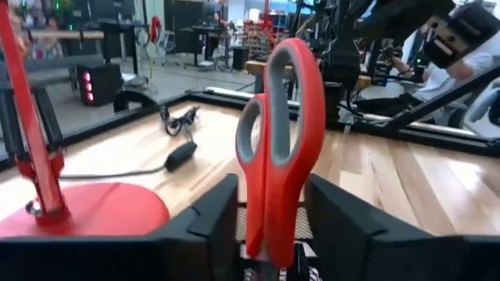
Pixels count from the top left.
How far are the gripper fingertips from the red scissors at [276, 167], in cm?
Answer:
My estimate: 1.5 cm.
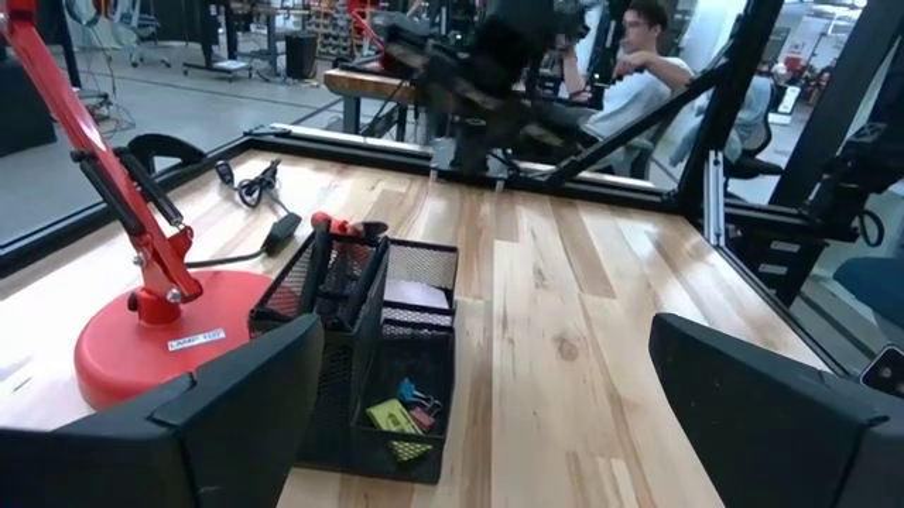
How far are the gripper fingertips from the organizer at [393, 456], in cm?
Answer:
My estimate: 18.6 cm.
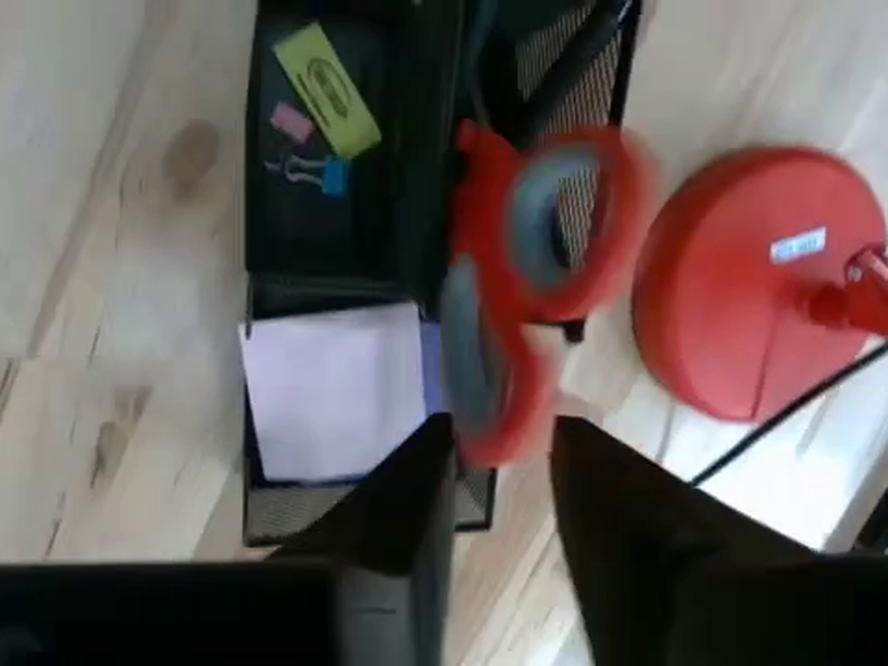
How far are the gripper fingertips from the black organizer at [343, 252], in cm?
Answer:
My estimate: 17.2 cm.
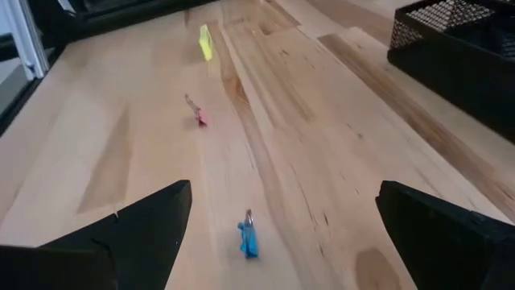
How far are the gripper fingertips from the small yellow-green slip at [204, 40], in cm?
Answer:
My estimate: 21.4 cm.
